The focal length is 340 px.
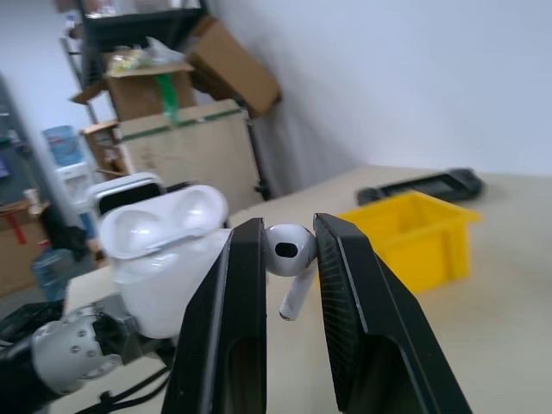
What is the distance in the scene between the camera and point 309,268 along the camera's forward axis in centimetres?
10.5

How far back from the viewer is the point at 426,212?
1.438 feet

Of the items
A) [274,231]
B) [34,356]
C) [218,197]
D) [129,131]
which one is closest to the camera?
[274,231]

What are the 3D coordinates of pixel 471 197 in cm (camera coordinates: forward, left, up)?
(58.9, -34.9, 1.6)

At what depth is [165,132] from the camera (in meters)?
1.045

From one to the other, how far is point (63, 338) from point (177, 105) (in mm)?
927

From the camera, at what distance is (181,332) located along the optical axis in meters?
0.063

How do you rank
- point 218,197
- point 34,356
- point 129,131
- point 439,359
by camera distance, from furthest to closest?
1. point 129,131
2. point 34,356
3. point 218,197
4. point 439,359

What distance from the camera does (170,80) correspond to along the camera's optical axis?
3.379 feet

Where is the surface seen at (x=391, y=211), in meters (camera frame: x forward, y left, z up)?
(0.461, -0.162, -0.007)

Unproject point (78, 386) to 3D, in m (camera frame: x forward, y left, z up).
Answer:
(0.245, 0.141, -0.131)

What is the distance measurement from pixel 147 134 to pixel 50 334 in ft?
2.857

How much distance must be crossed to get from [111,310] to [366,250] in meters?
0.214

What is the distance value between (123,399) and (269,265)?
266 millimetres

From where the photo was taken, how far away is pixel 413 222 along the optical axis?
0.466 metres

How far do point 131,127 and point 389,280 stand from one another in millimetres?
1061

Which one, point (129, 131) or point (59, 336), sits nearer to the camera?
point (59, 336)

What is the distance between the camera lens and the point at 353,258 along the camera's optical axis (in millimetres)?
72

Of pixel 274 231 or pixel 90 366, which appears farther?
pixel 90 366

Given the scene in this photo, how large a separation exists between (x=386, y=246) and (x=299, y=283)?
0.251 metres

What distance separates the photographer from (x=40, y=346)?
0.235 m

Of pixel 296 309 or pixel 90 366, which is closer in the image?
pixel 296 309

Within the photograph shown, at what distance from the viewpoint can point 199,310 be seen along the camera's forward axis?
65 mm
